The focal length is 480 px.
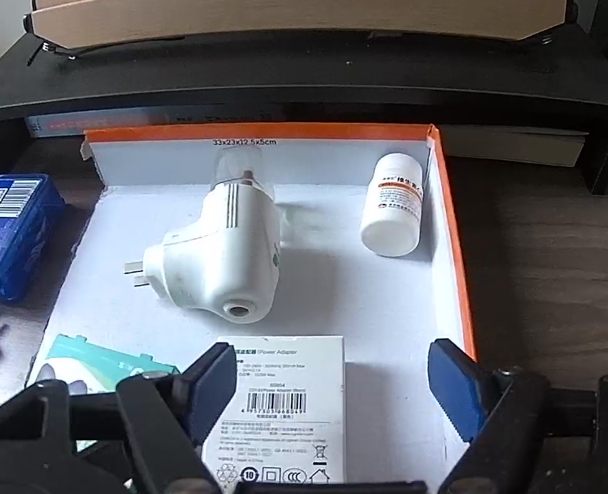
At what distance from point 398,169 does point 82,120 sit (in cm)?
26.0

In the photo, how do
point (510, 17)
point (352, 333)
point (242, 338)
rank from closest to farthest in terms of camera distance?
point (242, 338), point (352, 333), point (510, 17)

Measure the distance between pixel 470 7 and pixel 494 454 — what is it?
0.282 meters

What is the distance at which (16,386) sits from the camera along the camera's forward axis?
23.3 cm

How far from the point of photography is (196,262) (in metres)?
0.223

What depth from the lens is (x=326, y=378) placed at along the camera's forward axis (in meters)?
0.201

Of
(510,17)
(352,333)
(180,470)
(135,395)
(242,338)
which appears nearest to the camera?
(180,470)

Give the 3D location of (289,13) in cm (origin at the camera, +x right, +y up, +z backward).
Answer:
(-1.0, 14.7, -28.3)

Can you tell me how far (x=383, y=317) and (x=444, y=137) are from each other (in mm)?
136

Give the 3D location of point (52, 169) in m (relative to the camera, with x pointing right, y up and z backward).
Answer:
(-0.205, 0.061, -0.352)

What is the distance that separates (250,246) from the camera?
8.77 inches

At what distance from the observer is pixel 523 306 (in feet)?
0.811

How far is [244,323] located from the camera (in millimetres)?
250

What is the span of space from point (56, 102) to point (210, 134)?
11.0cm

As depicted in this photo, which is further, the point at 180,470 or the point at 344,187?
the point at 344,187

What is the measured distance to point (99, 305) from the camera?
26.4 centimetres

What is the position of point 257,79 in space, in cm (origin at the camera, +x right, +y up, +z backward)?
(-2.8, 9.7, -27.0)

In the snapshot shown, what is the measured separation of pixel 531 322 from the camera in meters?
0.240

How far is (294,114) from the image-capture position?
0.284 meters

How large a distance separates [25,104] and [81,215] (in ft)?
0.289

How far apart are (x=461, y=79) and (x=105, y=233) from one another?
0.242 m

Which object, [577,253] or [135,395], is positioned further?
[577,253]

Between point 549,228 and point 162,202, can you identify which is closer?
point 549,228
